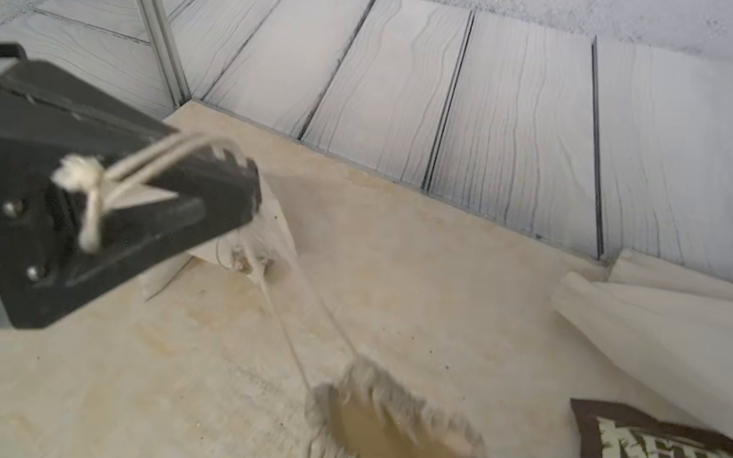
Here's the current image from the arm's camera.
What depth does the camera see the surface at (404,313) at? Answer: approx. 57.4 cm
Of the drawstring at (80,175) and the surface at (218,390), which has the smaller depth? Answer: the drawstring at (80,175)
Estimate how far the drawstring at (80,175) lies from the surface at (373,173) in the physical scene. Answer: approx. 61.8 cm
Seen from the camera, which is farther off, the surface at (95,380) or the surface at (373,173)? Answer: the surface at (373,173)
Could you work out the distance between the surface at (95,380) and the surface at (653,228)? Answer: approx. 61.2 cm
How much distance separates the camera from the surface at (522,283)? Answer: approx. 59.3 cm
